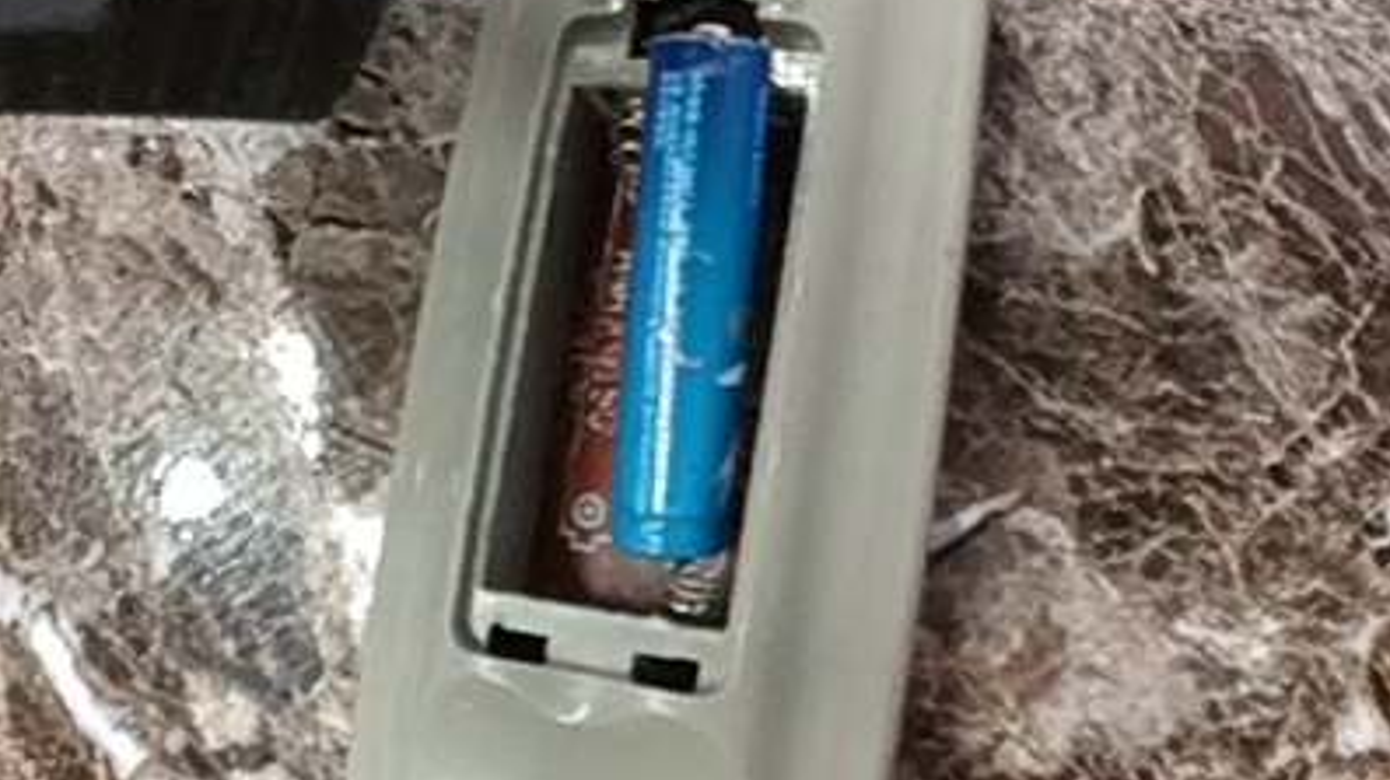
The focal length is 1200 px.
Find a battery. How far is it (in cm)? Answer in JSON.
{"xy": [698, 250], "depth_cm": 9.5}
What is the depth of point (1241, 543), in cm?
10.4
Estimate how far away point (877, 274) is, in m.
0.096
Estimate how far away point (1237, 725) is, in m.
0.102
